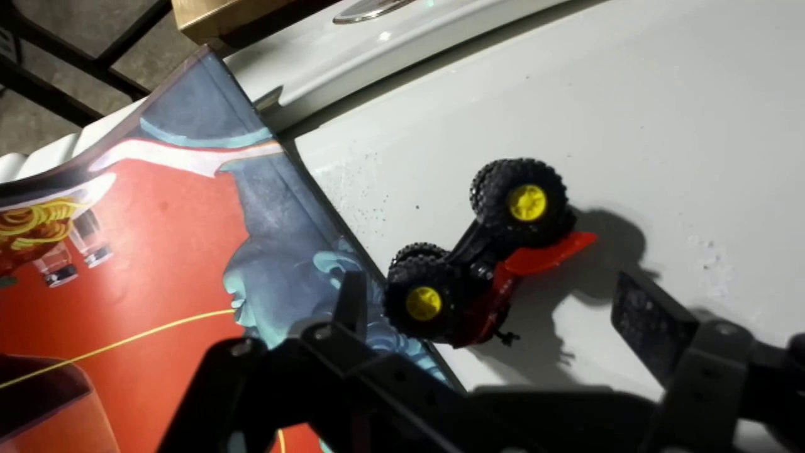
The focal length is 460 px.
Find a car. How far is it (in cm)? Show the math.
Location: (483, 268)
Endpoints: (416, 337), (565, 186)
Apparent size = sqrt((565 - 416)^2 + (337 - 186)^2) = 212 px
Actual size ≈ 7.6 cm
Depth = focal length * actual size / apparent size = 460 * 7.6 / 212 = 16.5 cm
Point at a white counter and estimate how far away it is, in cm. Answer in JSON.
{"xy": [691, 145], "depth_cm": 20.0}
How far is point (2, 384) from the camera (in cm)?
21.0
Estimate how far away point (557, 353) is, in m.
0.20
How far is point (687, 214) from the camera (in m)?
0.20
